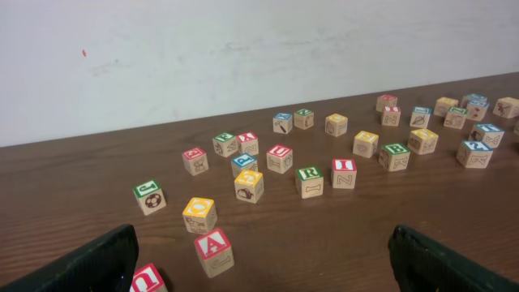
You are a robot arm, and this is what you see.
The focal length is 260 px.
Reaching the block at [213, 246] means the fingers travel 4.7 cm left, 13.1 cm down and 11.8 cm forward.
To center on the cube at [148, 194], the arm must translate left.
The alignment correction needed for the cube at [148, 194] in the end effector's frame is 14.5 cm left and 13.2 cm down.
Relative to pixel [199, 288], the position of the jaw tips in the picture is higher.
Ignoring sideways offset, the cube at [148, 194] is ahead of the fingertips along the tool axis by 20.5 cm.
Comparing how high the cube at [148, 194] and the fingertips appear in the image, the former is higher.
